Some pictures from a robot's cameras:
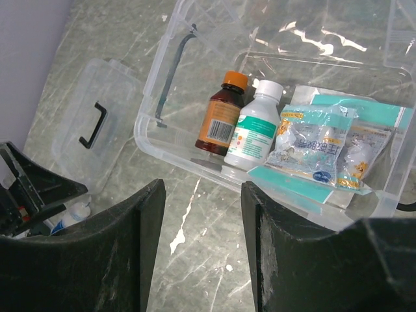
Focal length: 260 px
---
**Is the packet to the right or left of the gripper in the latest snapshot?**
right

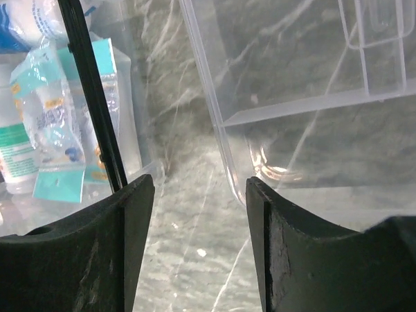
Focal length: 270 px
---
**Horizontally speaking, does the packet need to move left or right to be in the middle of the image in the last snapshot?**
right

